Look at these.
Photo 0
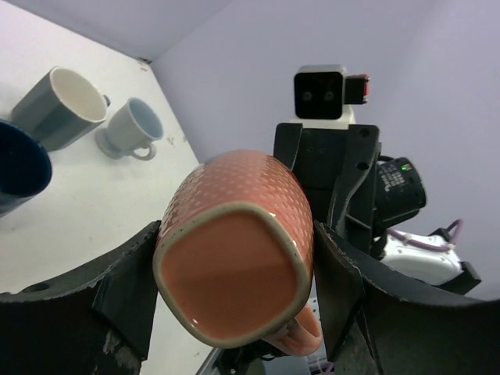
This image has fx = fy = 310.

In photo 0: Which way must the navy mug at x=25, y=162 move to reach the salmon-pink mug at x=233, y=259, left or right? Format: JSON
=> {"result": "right"}
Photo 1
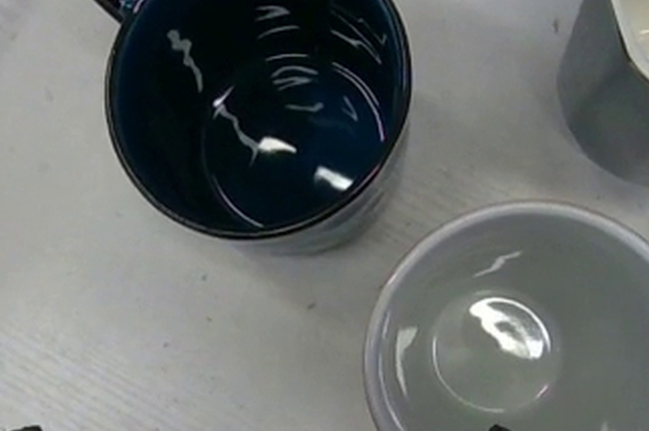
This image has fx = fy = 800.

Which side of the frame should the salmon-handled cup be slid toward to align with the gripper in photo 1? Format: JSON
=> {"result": "left"}
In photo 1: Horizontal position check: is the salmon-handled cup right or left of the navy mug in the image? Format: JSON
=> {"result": "right"}
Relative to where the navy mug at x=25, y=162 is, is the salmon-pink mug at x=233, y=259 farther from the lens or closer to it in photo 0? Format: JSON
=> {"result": "closer"}
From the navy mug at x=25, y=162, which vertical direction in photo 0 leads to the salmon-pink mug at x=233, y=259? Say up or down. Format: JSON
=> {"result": "down"}
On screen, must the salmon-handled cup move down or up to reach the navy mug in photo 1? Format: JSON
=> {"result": "up"}
